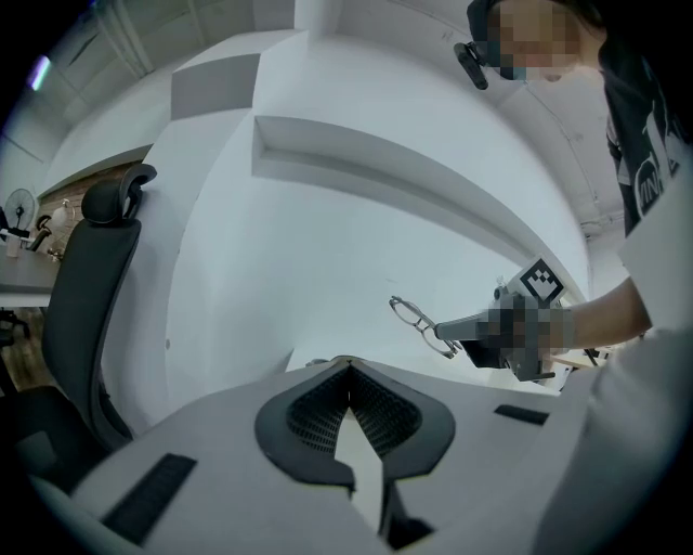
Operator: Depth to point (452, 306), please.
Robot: It's 61.6cm away.
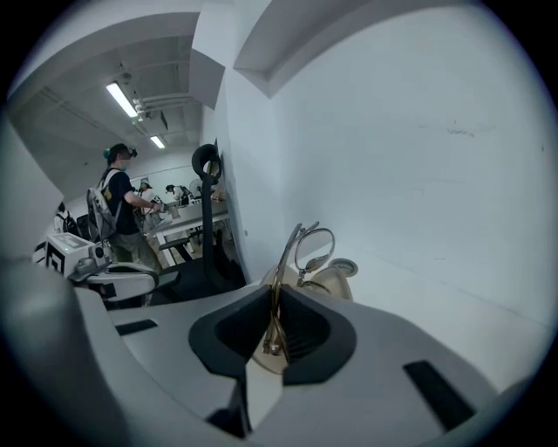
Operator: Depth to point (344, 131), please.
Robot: It's 26.8cm away.
